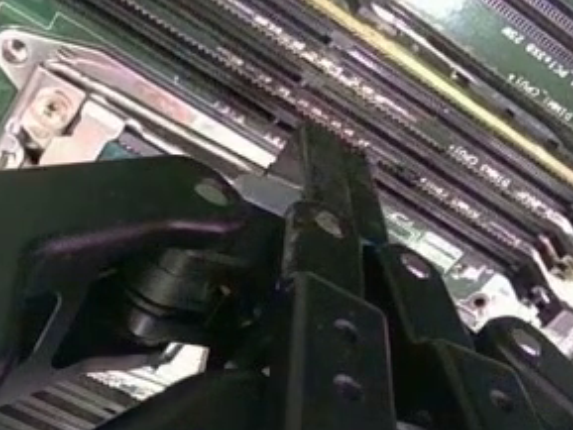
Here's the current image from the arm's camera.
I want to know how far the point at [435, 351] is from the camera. Close to 4.0 inches.
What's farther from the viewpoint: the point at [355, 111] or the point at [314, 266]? That would be the point at [355, 111].
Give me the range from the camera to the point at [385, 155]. 7.1 inches, roughly.
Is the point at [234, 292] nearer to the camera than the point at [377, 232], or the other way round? Going with the point at [234, 292].
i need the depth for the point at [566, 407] It's about 4.2 inches away.
